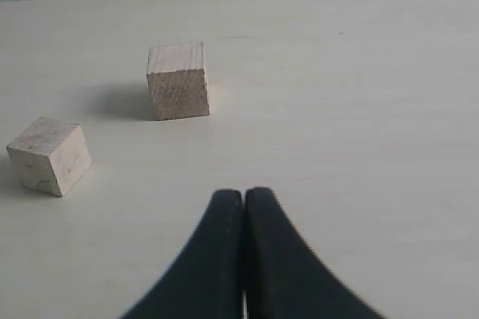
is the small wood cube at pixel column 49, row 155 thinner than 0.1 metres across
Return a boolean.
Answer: true
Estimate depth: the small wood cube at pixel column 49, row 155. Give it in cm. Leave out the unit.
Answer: 36.3
